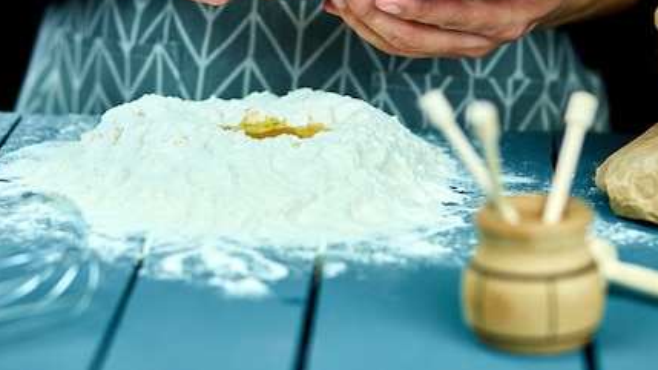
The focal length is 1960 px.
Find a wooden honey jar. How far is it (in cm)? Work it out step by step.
Pixel: (532, 280)
Endpoints: (529, 195), (536, 353)
Apparent span = sqrt((536 - 529)^2 + (353 - 195)^2) = 158 px
True span: about 7.0 cm
Depth = focal length * true span / apparent span = 1960 * 7.0 / 158 = 86.8 cm
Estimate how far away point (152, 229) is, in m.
1.017
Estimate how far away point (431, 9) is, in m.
1.185
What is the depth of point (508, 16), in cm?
122.6
